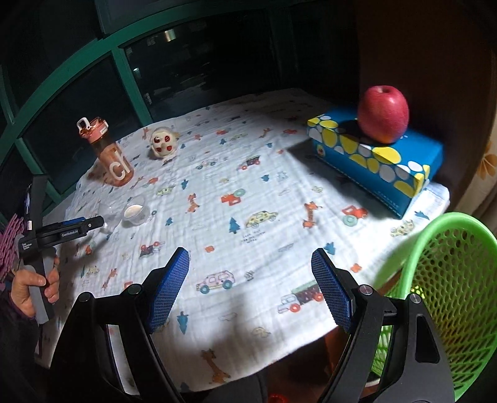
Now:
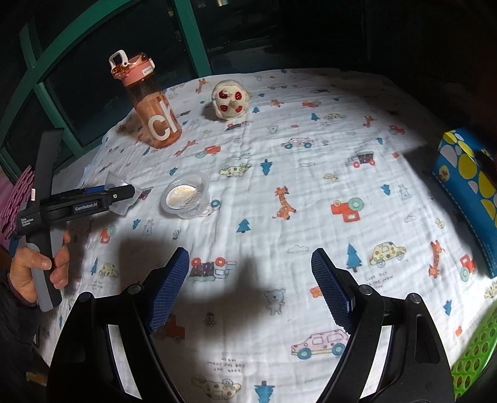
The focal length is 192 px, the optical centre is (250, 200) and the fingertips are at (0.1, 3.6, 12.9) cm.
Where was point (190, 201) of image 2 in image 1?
[139, 213]
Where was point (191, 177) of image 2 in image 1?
[138, 199]
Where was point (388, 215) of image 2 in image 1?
[264, 194]
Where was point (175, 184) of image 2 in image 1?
[129, 205]
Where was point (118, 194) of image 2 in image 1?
[92, 223]
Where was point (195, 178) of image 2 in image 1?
[140, 199]
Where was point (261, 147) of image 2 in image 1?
[182, 172]
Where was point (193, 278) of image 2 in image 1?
[141, 256]
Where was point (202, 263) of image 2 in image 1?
[146, 247]
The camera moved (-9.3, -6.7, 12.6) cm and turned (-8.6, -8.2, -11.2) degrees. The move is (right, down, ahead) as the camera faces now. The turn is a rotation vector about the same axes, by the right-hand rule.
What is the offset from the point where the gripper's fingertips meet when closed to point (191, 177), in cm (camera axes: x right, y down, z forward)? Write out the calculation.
Match in image 1: (138, 199)
Lens distortion: too large to triangulate
Depth: about 25.6 cm
Right of the camera: about -8.1 cm
Down from the camera: about -3.1 cm
From the fingertips = (right, down, depth) - fingertips = (-8.1, -3.1, 25.6) - (0.1, 3.6, 12.9) = (-8.2, -6.7, 12.7) cm
Would closing now pinch that exact spot? no
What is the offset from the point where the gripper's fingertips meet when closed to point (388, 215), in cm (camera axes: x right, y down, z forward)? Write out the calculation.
Match in image 1: (264, 194)
Lens distortion: too large to triangulate
Depth: about 19.0 cm
Right of the camera: about 17.0 cm
Down from the camera: about 1.9 cm
From the fingertips = (right, down, depth) - fingertips = (17.0, 1.9, 19.0) - (0.1, 3.6, 12.9) = (16.9, -1.7, 6.1) cm
Would closing now pinch that exact spot? no
